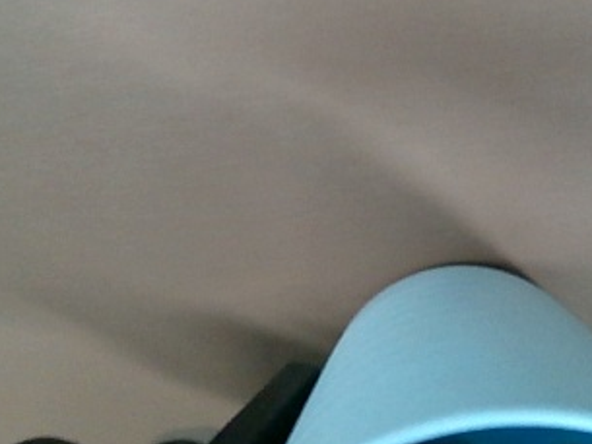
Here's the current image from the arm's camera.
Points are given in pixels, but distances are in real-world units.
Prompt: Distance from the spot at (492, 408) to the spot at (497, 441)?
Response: 7.1 cm.

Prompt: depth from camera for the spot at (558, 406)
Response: 9.5 cm.

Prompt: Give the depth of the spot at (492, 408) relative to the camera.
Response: 9.4 cm.

